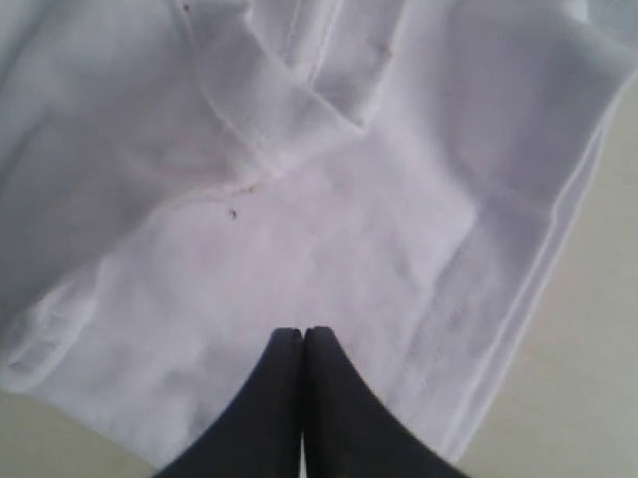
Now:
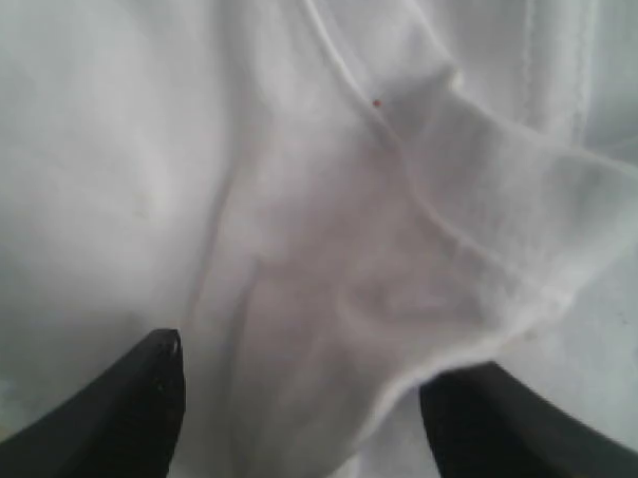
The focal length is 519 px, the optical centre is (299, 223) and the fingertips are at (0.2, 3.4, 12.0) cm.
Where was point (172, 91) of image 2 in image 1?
out of view
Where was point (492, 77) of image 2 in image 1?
[271, 21]
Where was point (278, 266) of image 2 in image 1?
[66, 117]
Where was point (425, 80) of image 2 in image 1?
[226, 5]
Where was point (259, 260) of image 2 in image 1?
[49, 109]
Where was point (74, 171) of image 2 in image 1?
out of view
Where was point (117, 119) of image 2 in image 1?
out of view
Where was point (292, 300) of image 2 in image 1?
[73, 146]
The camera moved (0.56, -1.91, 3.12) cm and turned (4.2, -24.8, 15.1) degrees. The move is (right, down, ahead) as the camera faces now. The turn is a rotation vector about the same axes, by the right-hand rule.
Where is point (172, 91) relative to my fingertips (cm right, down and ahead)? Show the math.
Match in image 1: out of view, so can't triangulate
Depth by eye ≈ 14.0 cm
Right of the camera = (x - centre x) × depth / focal length = (172 - 299) × 14.0 / 519 = -3.4 cm
Down from the camera = (y - centre y) × depth / focal length = (91 - 223) × 14.0 / 519 = -3.6 cm
From the fingertips = (right, down, depth) - fingertips = (-3.4, -3.6, 14.0) - (0.2, 3.4, 12.0) = (-3.6, -7.0, 2.0) cm
Would closing now pinch that exact spot? no
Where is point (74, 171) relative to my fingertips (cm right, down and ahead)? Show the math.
Match in image 1: out of view, so can't triangulate
Depth by eye ≈ 14.8 cm
Right of the camera = (x - centre x) × depth / focal length = (74 - 299) × 14.8 / 519 = -6.4 cm
Down from the camera = (y - centre y) × depth / focal length = (171 - 223) × 14.8 / 519 = -1.5 cm
From the fingertips = (right, down, depth) - fingertips = (-6.4, -1.5, 14.8) - (0.2, 3.4, 12.0) = (-6.6, -4.9, 2.8) cm
Would closing now pinch that exact spot? no
